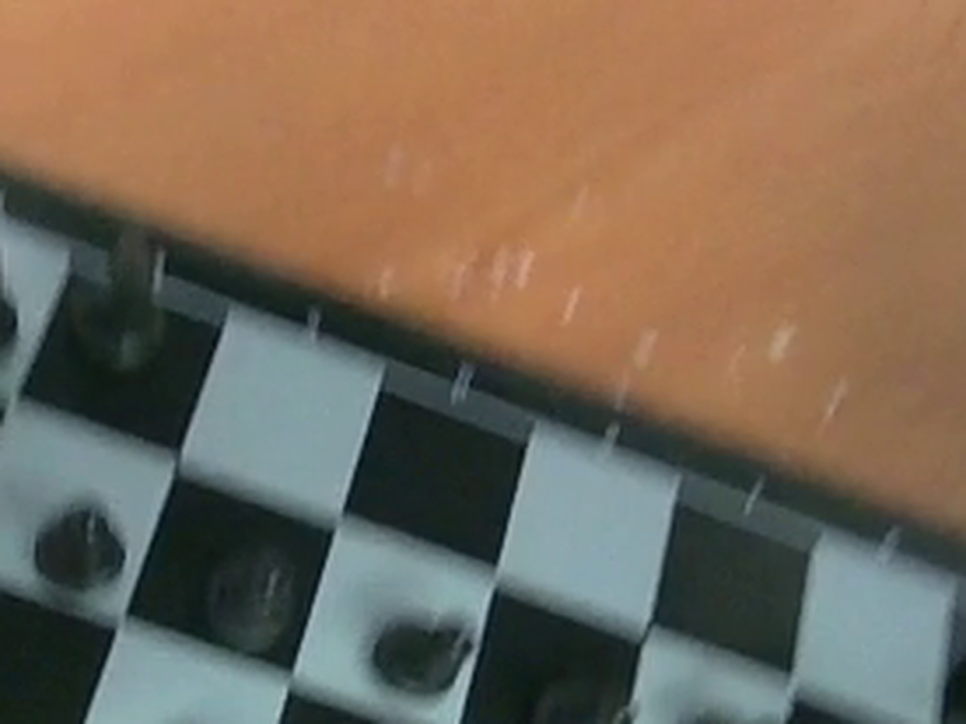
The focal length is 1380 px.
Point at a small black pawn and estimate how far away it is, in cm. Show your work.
Pixel: (75, 554)
Edges: (42, 577), (115, 528)
Size in the image = sqrt((115 - 42)**2 + (577 - 528)**2) = 88 px
Real size ~ 1.5 cm
Distance from the camera = focal length * real size / size in the image = 1380 * 1.5 / 88 = 23.5 cm
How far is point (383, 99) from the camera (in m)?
0.305
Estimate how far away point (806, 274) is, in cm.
31.8
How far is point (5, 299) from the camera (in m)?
0.245
